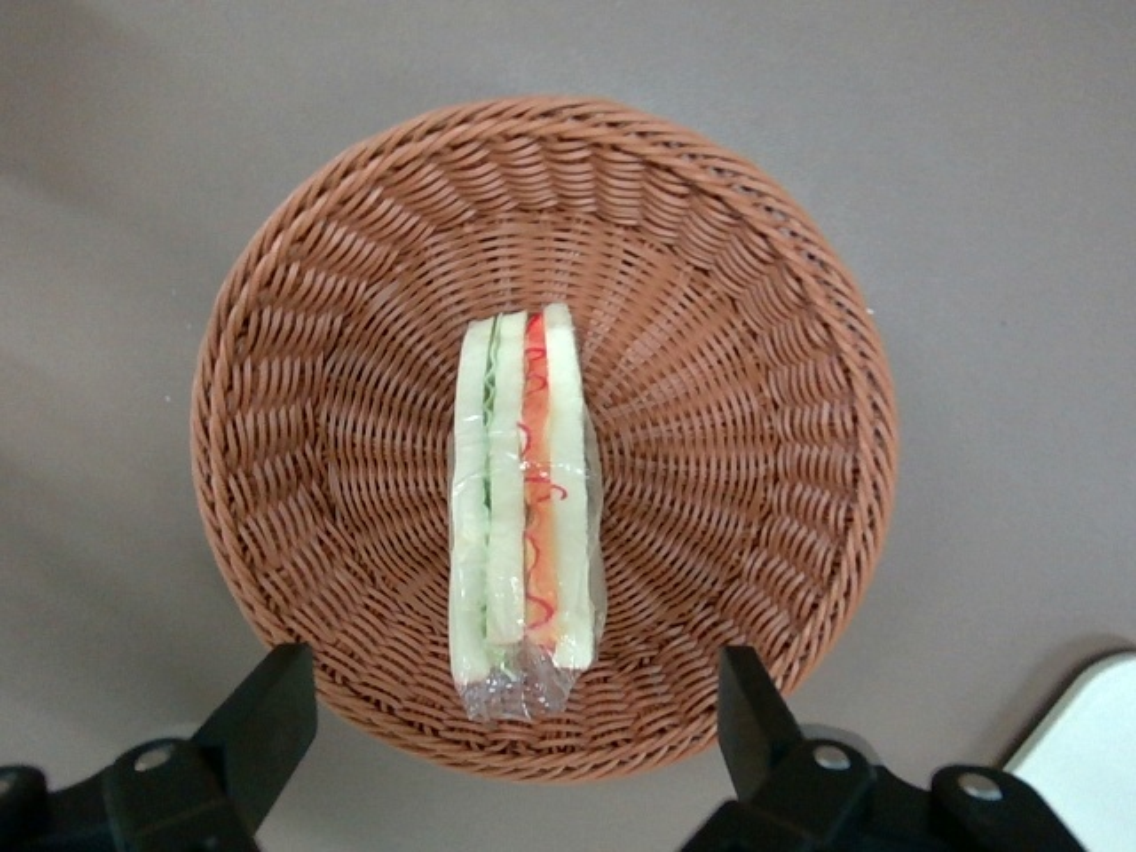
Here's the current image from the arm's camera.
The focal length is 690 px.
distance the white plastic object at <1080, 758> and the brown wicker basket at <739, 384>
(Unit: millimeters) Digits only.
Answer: 274
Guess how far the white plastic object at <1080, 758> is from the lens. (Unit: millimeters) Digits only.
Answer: 358
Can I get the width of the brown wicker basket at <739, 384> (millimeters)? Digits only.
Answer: 288
